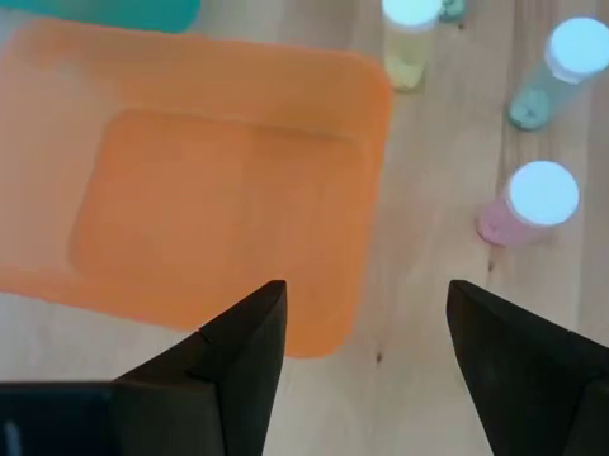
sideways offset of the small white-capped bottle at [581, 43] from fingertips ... 4 inches right
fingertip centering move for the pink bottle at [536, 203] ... 3 inches right / 0 inches up
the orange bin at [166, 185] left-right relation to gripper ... Left
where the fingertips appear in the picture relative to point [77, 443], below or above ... Above
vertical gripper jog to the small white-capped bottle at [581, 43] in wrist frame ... 3 inches up
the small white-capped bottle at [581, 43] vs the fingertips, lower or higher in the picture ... Higher
